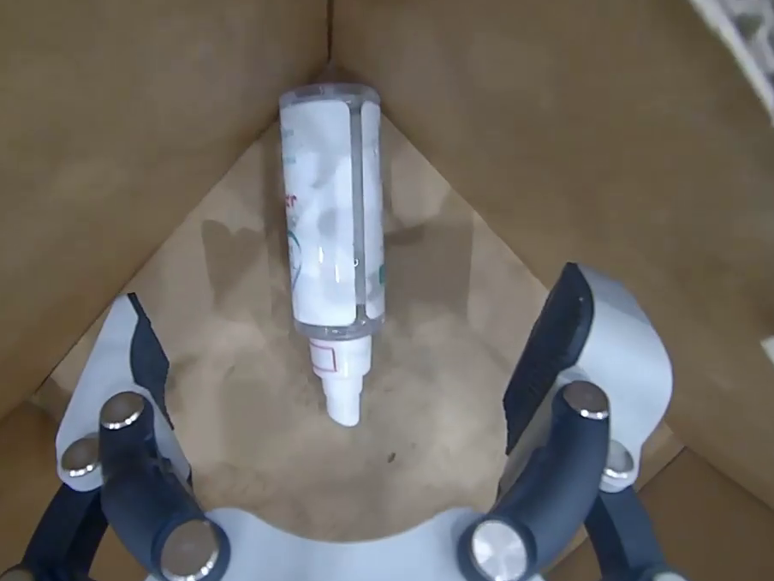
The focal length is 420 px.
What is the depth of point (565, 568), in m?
0.217
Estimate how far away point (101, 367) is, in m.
0.093
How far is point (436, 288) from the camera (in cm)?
20.1
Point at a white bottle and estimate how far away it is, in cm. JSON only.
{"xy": [329, 123], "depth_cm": 14.7}
